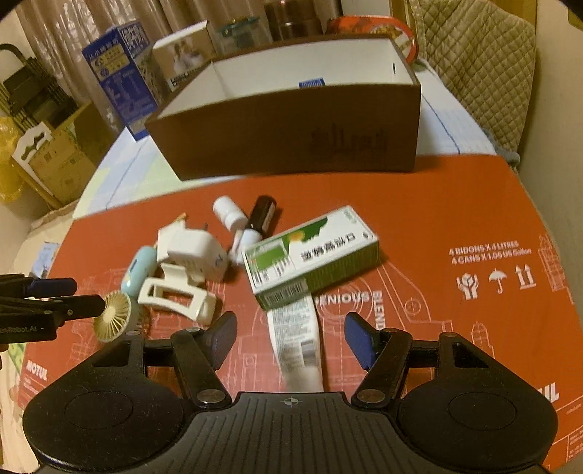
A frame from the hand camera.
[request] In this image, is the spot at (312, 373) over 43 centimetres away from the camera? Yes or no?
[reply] no
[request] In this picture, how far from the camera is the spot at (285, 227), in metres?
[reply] Estimated at 0.305 metres.
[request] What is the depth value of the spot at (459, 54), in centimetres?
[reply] Its depth is about 43.9 centimetres.
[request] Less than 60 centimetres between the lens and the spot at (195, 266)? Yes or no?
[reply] yes
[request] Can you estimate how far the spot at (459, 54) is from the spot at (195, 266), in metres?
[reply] My estimate is 0.739 metres.
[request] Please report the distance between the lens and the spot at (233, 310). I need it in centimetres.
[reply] I'd estimate 26.0 centimetres.
